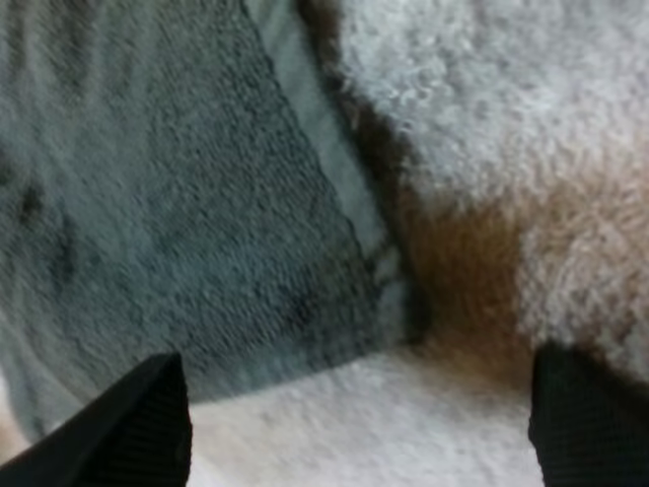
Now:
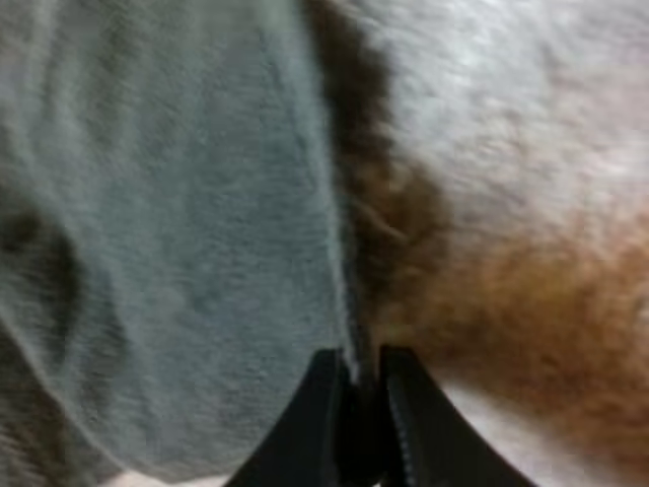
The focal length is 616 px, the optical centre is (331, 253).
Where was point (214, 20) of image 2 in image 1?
out of view
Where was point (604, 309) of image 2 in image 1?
[538, 246]
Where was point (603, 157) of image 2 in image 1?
[537, 96]
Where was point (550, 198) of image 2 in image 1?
[489, 138]
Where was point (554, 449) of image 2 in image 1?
[493, 386]
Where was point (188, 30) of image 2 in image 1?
out of view
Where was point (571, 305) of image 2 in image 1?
[508, 244]
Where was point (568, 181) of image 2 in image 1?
[505, 120]
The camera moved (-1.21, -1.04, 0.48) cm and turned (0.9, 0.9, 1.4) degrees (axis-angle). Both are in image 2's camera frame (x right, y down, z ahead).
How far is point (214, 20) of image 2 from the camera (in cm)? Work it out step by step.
In image 1: out of view, so can't triangulate
Depth by eye ~ 12.8 cm
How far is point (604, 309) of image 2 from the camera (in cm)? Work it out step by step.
In image 1: (538, 246)
Lens distortion: small
With the camera's turn undone = (538, 246) rotated by (-0.9, -0.9, -1.4) degrees = (527, 251)
Parallax in x = 527 - 604 = -77 px
Pixels from centre = 527 - 331 = 196 px
Depth = (focal length * move right - pixels from centre * move ahead) / parallax = (616 * (-1.21) - 196 * 0.48) / (-77) = (-745.36 - 94.08) / (-77) = -839.44 / (-77) = 10.9 cm
